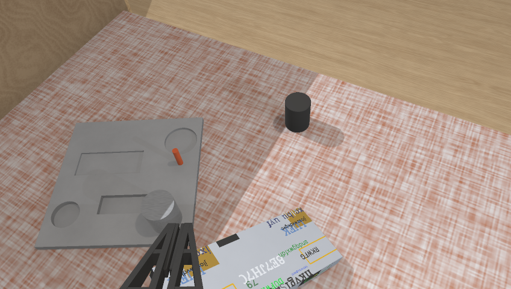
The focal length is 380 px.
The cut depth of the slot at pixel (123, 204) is 0.3 inches.
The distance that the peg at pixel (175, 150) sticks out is 1.3 inches.
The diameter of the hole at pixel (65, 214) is 1.6 inches.
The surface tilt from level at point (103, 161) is 0°.
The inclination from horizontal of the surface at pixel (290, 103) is 1°.
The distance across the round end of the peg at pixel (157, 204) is 1.7 inches.
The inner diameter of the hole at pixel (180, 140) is 2.0 inches.
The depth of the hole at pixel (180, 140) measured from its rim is 0.2 inches.
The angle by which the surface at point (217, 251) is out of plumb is 62°.
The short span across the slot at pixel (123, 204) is 1.1 inches.
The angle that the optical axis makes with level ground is 55°.
